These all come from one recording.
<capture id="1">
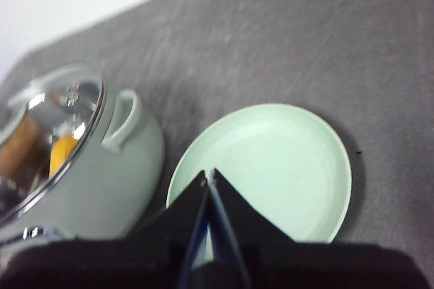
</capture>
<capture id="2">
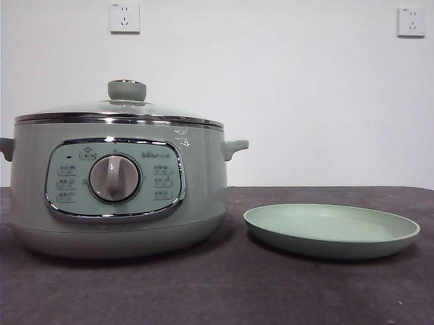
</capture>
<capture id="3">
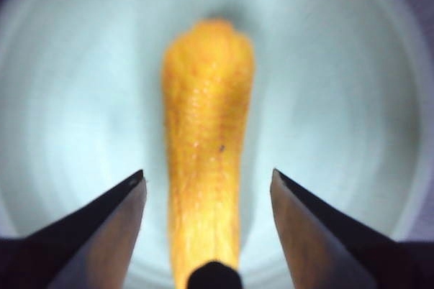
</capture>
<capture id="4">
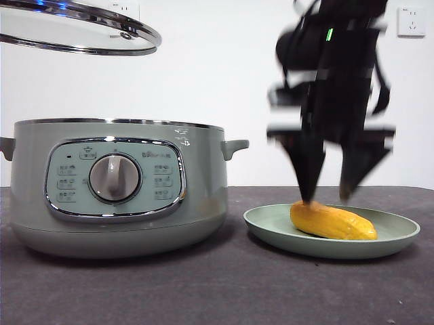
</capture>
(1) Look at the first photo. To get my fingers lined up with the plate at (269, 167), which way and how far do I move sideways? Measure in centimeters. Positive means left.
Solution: -6.6
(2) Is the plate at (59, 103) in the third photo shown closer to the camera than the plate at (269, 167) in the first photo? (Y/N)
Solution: Y
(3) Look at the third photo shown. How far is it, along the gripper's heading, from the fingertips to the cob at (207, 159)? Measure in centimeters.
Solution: 0.6
